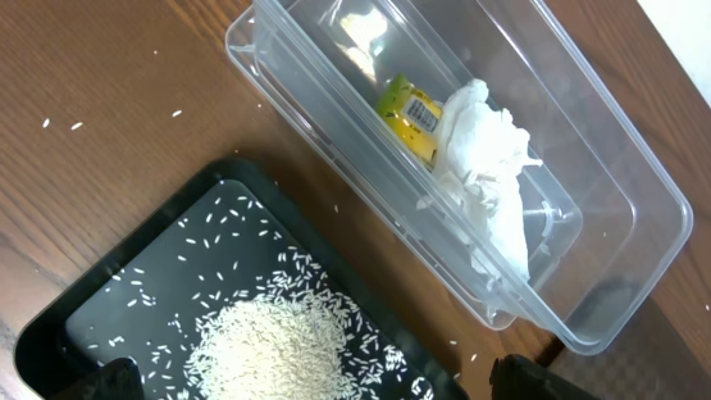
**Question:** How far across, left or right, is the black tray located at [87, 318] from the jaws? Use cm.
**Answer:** 15.3 centimeters to the left.

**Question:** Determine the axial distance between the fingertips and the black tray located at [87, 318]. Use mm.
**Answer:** Around 155 millimeters.

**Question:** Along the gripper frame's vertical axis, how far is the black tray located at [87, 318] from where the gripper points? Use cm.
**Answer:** 10.5 centimeters down.

